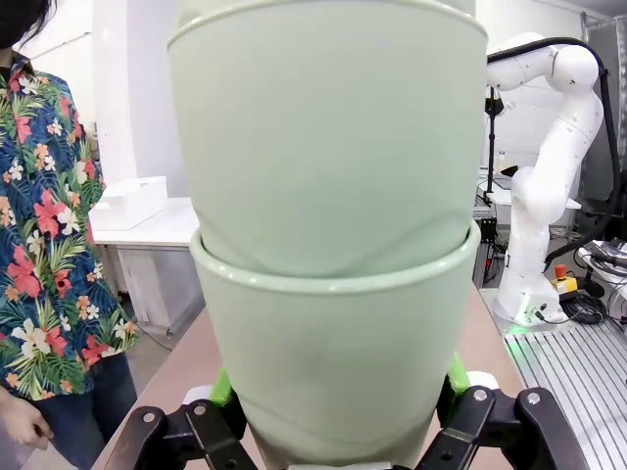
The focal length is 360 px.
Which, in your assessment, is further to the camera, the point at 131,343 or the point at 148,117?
the point at 148,117

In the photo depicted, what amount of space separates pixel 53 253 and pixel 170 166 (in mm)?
1708

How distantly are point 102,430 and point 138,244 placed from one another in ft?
2.176

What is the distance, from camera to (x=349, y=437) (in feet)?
0.287

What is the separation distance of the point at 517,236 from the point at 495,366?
41.0 centimetres

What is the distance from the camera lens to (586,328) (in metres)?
0.778

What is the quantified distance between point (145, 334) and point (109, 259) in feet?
2.312

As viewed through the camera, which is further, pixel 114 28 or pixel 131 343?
pixel 114 28

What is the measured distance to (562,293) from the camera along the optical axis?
875mm

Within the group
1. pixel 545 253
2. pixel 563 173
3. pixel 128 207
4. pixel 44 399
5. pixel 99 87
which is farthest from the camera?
pixel 99 87

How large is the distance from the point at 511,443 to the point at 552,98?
4.183 metres

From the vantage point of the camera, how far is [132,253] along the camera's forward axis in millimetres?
2015

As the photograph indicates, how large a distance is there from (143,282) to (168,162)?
78.3 cm

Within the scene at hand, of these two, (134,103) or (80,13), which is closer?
(134,103)

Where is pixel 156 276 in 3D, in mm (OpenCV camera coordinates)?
(-990, 215, 2056)

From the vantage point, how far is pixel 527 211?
0.733 meters

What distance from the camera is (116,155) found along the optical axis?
1720 millimetres

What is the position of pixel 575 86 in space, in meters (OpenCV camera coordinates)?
(0.534, -0.319, 0.540)

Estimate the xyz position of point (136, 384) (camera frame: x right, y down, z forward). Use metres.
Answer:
(-0.987, 0.786, 1.684)

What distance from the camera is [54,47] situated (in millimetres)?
2194

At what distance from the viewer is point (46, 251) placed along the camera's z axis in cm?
48.6

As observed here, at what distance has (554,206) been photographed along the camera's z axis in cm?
67.2

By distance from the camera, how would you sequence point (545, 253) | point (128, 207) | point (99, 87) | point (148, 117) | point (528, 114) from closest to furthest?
point (545, 253) → point (128, 207) → point (99, 87) → point (148, 117) → point (528, 114)
